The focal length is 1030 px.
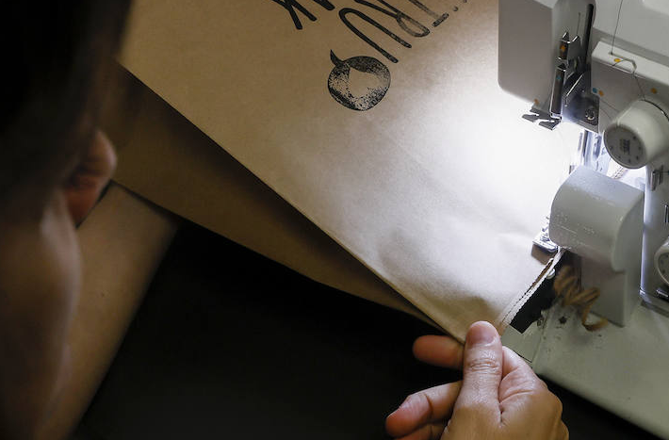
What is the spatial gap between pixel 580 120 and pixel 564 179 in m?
0.08

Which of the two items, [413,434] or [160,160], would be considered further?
[160,160]

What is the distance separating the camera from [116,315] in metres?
0.92

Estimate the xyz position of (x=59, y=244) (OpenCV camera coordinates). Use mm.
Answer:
(-116, 10, 457)

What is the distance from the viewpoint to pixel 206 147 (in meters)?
0.91

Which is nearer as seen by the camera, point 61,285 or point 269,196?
point 61,285

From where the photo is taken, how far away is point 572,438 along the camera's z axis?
0.82 meters

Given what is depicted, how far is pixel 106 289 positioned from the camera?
3.03 ft

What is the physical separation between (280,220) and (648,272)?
304 millimetres

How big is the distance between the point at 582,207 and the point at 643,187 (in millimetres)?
55

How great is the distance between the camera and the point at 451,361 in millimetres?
799

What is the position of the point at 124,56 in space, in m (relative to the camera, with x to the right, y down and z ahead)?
(-0.18, -0.14, 0.89)

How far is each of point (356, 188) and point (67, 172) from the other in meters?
0.46

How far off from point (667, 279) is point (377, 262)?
0.73ft

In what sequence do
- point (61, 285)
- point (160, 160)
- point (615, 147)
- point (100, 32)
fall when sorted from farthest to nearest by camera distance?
point (160, 160) > point (615, 147) > point (61, 285) > point (100, 32)

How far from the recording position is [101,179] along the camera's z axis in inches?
22.0

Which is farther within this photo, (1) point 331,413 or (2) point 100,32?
(1) point 331,413

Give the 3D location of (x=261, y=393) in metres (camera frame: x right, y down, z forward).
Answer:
(-0.06, 0.14, 0.88)

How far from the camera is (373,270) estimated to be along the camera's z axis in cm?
80

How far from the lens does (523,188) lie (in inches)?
33.4

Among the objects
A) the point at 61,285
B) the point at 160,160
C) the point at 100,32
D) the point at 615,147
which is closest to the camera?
the point at 100,32

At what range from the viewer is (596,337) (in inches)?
32.2

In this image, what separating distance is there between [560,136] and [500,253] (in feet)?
0.47
